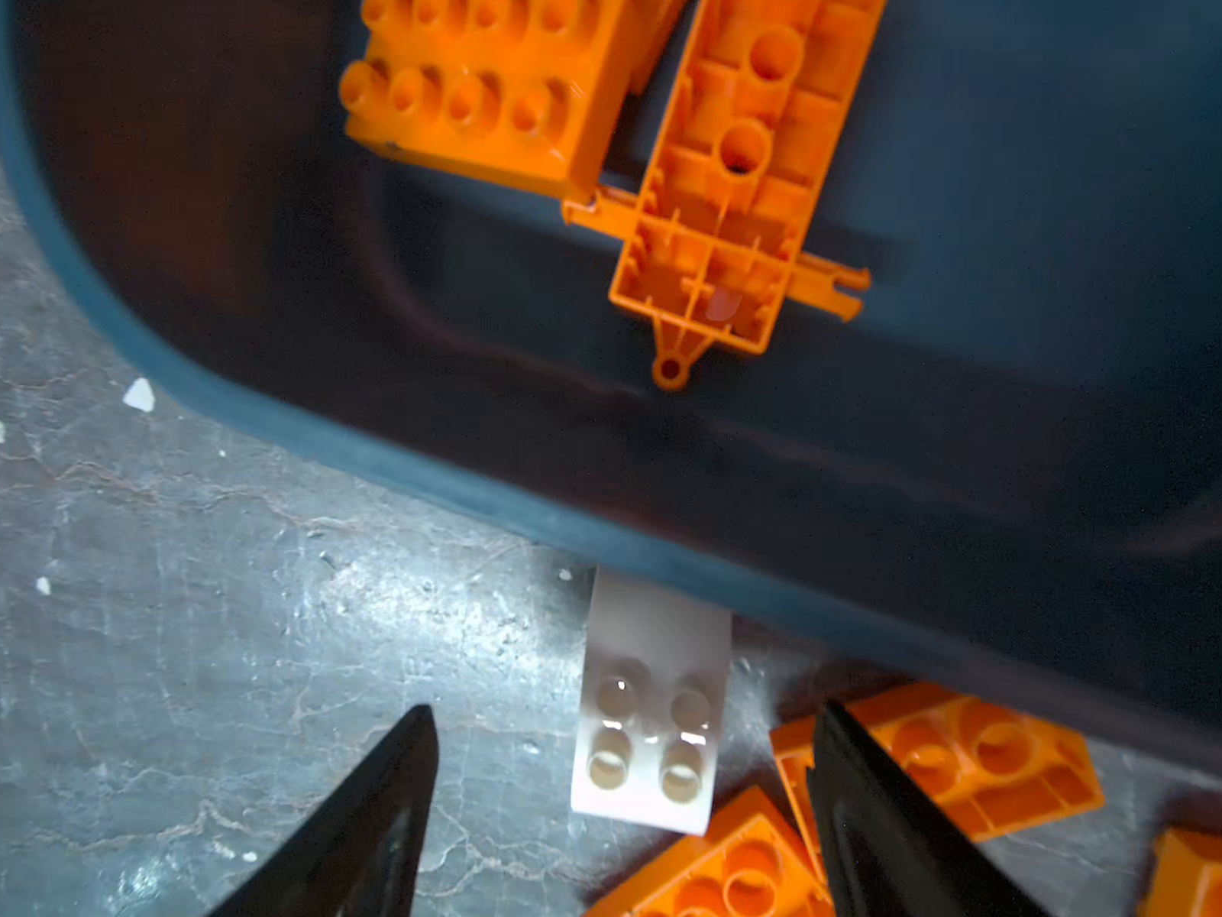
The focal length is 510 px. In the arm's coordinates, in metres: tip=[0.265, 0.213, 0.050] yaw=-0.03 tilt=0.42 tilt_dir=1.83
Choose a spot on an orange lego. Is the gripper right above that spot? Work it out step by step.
Orange lego: pixel (1219, 876)
Spot straight below the gripper: (631, 686)
Error right in the image ≈ 0.129 m
Error up in the image ≈ -0.036 m
Image right, in the arm's axes = (cos(yaw), sin(yaw)) = (cos(-0.03), sin(-0.03)) = (1.000, -0.030)
Image up, in the arm's axes = (-sin(yaw), cos(yaw)) = (0.030, 1.000)
Move = error right * image right + error up * image up = 0.129 * (1.000, -0.030) + (-0.036) * (0.030, 1.000) = (0.128, -0.040) m
Goal = tip + move = (0.265, 0.213) + (0.128, -0.040) = (0.393, 0.173) m
Distance to move = sqrt(0.128^2 + (-0.040)^2) = 0.134 m
Lined up (within 0.02 m)? 0.134 >= 0.02, so no
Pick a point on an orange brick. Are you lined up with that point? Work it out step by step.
Orange brick: pixel (735, 870)
Spot straight below the gripper: (631, 686)
Error right in the image ≈ 0.025 m
Error up in the image ≈ -0.044 m
Image right, in the arm's axes = (cos(yaw), sin(yaw)) = (cos(-0.03), sin(-0.03)) = (1.000, -0.030)
Image up, in the arm's axes = (-sin(yaw), cos(yaw)) = (0.030, 1.000)
Move = error right * image right + error up * image up = 0.025 * (1.000, -0.030) + (-0.044) * (0.030, 1.000) = (0.024, -0.045) m
Goal = tip + move = (0.265, 0.213) + (0.024, -0.045) = (0.289, 0.168) m
Distance to move = sqrt(0.024^2 + (-0.045)^2) = 0.051 m
Lined up (within 0.02 m)? 0.051 >= 0.02, so no
